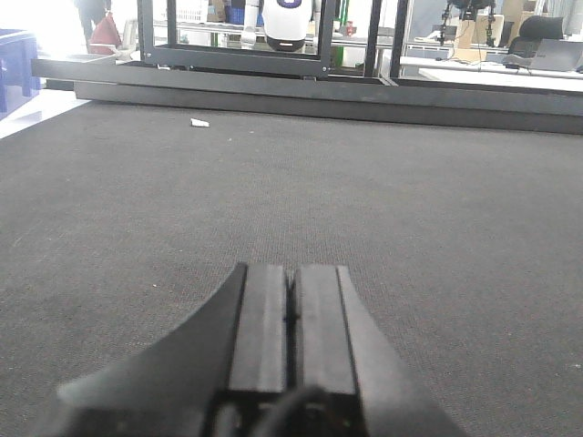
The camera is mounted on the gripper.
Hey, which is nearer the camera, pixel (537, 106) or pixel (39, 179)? Pixel (39, 179).
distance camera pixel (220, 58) 157.7 centimetres.
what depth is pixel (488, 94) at 96.4 centimetres.
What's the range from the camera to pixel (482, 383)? 29.4 centimetres.
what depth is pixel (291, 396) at 7.3 centimetres.
